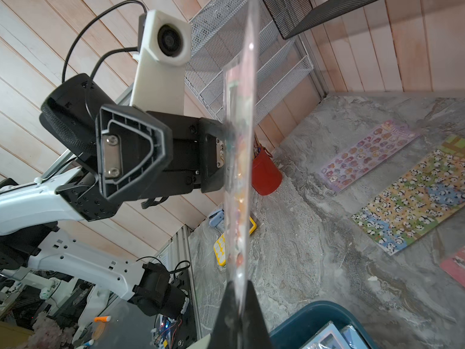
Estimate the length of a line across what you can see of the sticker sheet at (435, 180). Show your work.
Physical span ≈ 10.2 cm
Endpoints: (420, 160), (457, 210)
Apparent span = √((457 - 420)² + (210 - 160)²) = 62 px
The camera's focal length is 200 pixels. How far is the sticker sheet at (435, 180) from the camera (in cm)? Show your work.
Distance from the camera = focal length × physical span / apparent span = 200 × 10.2 / 62 = 32.9 cm
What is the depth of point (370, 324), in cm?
28.1
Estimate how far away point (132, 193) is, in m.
0.14
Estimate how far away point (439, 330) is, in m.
0.24
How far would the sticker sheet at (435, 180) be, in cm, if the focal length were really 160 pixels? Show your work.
Distance from the camera = focal length × physical span / apparent span = 160 × 10.2 / 62 = 26.3 cm
